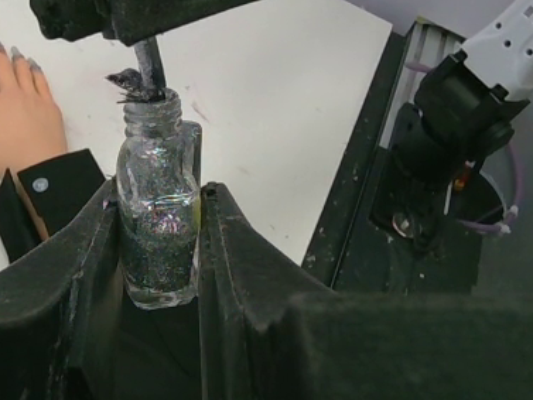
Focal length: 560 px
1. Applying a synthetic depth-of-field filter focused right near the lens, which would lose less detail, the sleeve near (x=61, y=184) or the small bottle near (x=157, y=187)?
the small bottle
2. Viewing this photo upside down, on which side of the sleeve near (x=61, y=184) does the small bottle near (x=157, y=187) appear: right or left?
left
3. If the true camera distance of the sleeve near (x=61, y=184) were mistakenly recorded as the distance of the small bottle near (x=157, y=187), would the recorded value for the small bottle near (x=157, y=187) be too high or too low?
too high
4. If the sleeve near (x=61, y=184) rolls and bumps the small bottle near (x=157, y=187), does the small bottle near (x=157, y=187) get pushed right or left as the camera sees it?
right
